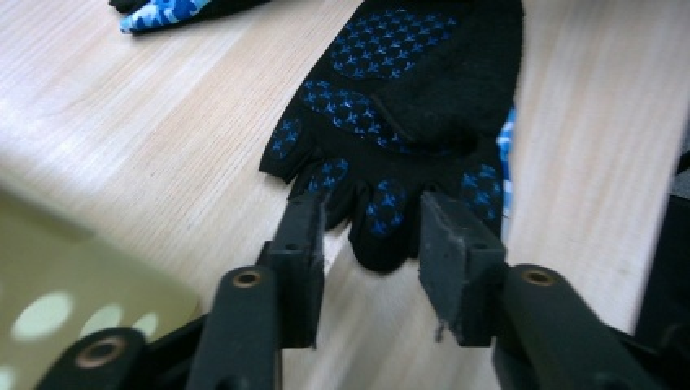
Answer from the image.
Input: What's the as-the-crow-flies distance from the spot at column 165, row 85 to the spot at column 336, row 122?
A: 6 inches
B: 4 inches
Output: B
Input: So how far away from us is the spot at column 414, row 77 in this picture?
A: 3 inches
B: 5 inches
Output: B
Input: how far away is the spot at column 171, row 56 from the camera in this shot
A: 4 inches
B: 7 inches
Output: B
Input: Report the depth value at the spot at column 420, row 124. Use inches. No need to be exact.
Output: 5 inches.
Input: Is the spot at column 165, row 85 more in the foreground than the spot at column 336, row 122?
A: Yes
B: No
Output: B
